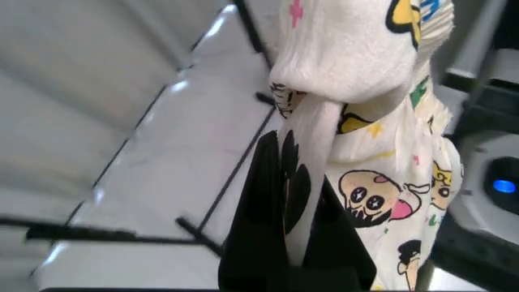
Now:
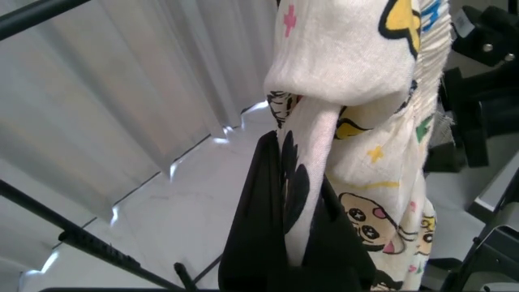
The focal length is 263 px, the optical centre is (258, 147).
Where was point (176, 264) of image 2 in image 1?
[177, 219]
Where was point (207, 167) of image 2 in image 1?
[175, 118]
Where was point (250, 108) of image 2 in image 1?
[200, 40]
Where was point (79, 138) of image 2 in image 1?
[17, 129]
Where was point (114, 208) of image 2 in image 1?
[95, 189]
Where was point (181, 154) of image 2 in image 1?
[143, 113]
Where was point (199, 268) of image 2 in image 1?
[201, 214]
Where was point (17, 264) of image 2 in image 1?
[22, 265]
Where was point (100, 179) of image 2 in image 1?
[66, 165]
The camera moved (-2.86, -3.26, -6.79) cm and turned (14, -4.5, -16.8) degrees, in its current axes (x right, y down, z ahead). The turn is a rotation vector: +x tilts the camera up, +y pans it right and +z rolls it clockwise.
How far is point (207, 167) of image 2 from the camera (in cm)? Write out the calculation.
Same point in image 1: (175, 118)
Lens distortion: small
Corrected for the turn = (175, 118) rotated by (-14, 4.5, 16.8) degrees = (200, 162)
Parallax in x = 200 - 207 = -7 px, too small to triangulate
Depth ~ 156.3 cm
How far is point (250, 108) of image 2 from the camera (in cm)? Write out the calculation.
Same point in image 1: (200, 40)
Lens distortion: small
Corrected for the turn = (200, 40) rotated by (-14, 4.5, 16.8) degrees = (246, 101)
Parallax in y = 101 - 108 = -7 px, too small to triangulate
Depth ~ 180.5 cm
